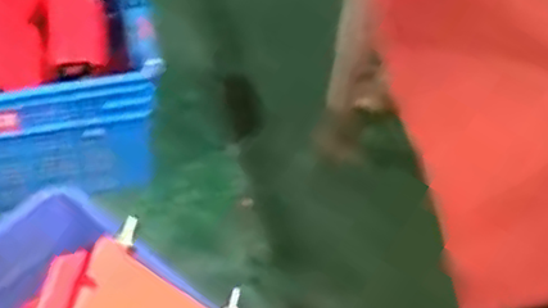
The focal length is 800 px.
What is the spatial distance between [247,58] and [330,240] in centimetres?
57.5

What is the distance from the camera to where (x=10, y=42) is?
4.112 ft

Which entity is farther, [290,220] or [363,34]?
[290,220]

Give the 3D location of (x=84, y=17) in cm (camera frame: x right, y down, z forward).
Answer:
(-31.5, -22.6, 130.1)

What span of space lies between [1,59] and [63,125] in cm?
15.0

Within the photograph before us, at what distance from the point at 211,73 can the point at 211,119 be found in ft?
0.394

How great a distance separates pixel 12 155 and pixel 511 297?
0.768m

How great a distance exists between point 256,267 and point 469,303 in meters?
0.364

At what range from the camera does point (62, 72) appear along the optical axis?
1183 mm

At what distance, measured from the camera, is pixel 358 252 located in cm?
128.4

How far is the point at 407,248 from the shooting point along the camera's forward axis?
1.248m

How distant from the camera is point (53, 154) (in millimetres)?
1277

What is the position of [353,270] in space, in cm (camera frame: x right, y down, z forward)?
(12.2, 18.0, 128.2)

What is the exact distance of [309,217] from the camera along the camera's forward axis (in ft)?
4.367

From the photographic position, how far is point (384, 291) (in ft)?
4.128

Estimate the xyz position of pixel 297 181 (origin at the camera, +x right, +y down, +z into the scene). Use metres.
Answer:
(0.038, 0.046, 1.360)

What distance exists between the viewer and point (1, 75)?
1.245 meters

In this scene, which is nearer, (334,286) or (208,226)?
(334,286)

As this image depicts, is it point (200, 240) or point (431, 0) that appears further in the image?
point (200, 240)

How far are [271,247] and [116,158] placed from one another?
11.65 inches

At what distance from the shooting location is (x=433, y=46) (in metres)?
1.255
